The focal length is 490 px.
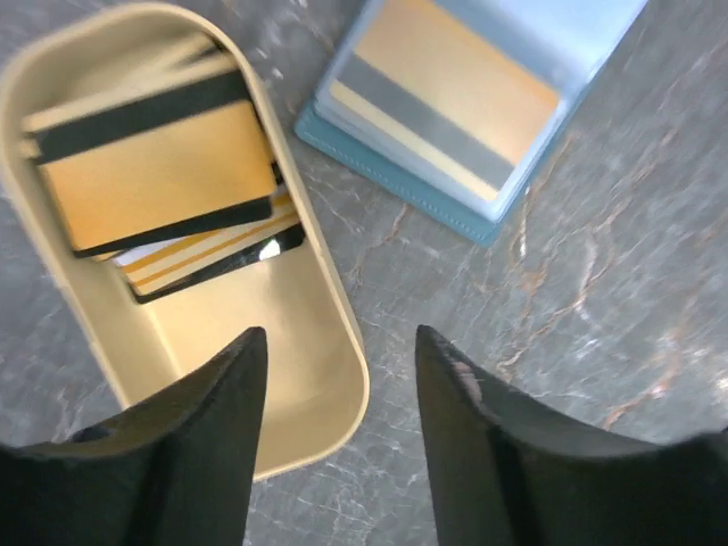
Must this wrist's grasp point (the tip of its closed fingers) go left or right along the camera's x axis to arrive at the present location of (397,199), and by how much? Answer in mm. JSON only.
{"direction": "right", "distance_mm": 23}

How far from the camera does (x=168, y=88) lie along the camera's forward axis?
0.18 metres

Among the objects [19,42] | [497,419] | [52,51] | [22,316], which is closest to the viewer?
[497,419]

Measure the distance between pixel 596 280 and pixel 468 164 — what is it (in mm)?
89

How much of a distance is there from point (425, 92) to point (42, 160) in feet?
0.51

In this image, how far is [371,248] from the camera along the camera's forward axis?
0.766 ft

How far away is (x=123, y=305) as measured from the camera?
0.22 metres

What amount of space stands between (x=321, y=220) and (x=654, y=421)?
0.20m

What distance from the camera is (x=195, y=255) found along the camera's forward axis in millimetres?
219

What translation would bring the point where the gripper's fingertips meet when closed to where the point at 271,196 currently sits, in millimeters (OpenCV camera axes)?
(-29, -49, 44)

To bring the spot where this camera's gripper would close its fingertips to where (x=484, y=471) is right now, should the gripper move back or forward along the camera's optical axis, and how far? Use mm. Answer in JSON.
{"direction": "back", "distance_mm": 79}

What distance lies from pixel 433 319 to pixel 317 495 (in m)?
0.12

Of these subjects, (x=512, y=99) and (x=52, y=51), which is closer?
(x=52, y=51)

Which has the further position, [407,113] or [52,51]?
[407,113]

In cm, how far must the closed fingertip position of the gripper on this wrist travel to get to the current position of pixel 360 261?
8.9

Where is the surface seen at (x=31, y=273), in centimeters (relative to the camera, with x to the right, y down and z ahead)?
(-16.0, 0.0, 22.8)

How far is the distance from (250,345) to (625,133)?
0.20 meters

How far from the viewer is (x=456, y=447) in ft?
0.28

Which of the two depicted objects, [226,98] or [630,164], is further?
[630,164]

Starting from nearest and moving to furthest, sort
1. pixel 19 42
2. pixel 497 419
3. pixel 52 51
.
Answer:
pixel 497 419 < pixel 52 51 < pixel 19 42

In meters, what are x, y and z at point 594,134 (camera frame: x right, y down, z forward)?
(0.104, -0.063, 0.226)

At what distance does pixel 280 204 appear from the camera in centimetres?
20.2

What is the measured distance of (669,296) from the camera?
24.6 cm

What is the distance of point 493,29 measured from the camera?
204 millimetres

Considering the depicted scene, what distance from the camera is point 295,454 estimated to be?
0.21m

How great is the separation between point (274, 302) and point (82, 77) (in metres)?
0.12

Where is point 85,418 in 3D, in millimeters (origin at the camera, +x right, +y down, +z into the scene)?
(-144, 75, 247)
